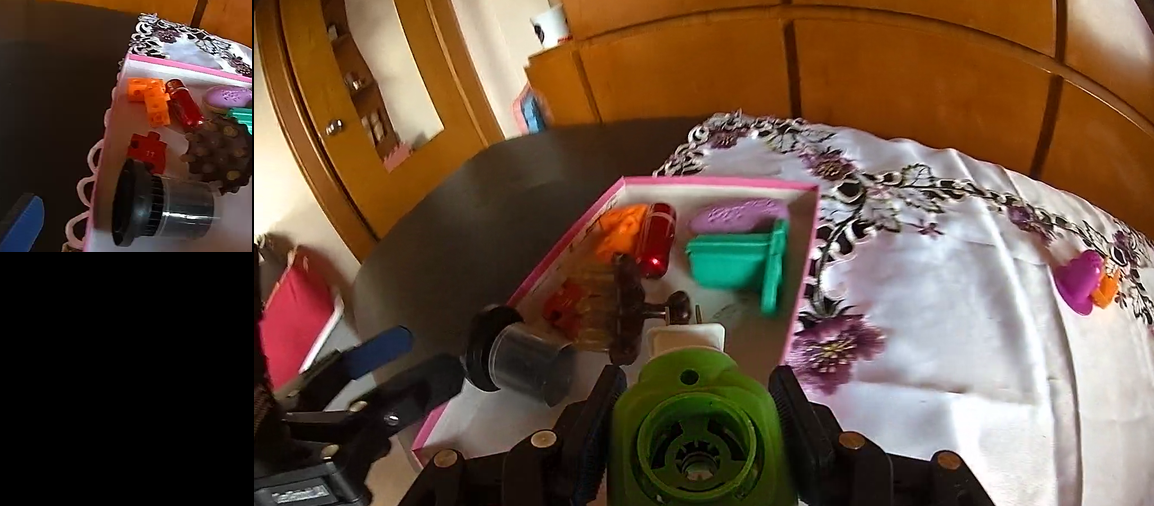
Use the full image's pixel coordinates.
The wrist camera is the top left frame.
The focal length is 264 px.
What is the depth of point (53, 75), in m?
0.301
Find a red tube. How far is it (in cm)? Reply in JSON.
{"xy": [185, 108], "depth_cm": 26.4}
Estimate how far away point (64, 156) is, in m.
0.218
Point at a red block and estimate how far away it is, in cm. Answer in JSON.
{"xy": [147, 151], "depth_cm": 21.6}
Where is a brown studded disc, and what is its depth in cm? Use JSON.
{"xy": [222, 156], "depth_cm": 19.2}
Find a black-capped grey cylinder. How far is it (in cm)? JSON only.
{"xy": [161, 209], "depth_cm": 14.7}
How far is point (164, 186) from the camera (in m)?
0.154
